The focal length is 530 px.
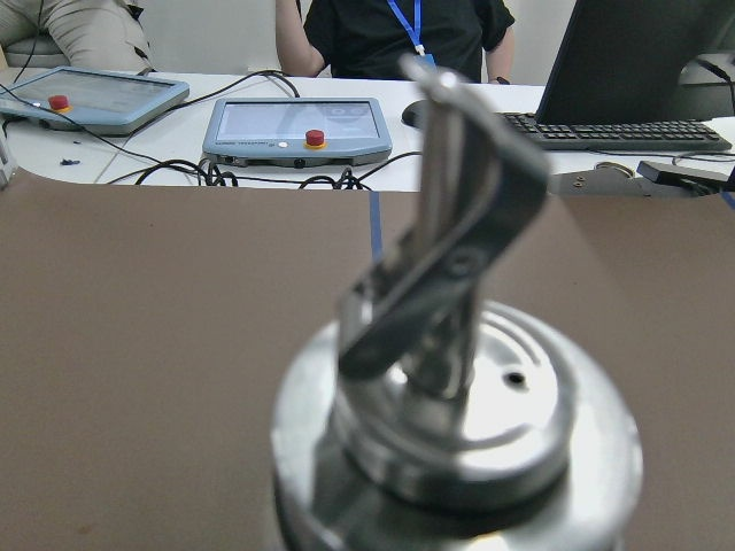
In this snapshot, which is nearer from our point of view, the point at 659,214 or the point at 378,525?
the point at 378,525

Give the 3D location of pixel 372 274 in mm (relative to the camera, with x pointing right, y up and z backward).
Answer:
(1, 0, -141)

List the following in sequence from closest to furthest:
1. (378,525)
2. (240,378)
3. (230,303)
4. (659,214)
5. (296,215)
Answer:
1. (378,525)
2. (240,378)
3. (230,303)
4. (296,215)
5. (659,214)

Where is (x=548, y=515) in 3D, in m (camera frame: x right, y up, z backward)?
(0.045, -0.060, -0.132)

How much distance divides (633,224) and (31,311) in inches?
22.13

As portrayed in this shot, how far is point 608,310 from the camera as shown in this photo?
0.444 m

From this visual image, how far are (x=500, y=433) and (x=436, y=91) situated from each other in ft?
0.278

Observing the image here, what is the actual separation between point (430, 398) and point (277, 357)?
10.03 inches

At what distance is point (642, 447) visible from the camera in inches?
13.33

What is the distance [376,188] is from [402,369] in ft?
2.149

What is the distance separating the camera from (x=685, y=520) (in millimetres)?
300

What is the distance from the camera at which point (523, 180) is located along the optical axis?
108mm

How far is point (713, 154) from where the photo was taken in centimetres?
95.7

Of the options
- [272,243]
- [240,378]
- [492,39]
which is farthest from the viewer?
[492,39]

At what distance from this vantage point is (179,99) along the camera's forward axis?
1.005 m

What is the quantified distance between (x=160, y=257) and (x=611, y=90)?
0.553 m

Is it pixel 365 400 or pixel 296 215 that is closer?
pixel 365 400

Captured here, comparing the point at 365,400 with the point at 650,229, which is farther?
the point at 650,229

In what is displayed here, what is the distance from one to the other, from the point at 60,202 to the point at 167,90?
0.549 m

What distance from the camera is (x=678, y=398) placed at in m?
0.371

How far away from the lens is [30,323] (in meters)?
0.398

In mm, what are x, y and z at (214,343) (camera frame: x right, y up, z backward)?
(-114, -52, -390)

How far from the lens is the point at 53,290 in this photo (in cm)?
42.7
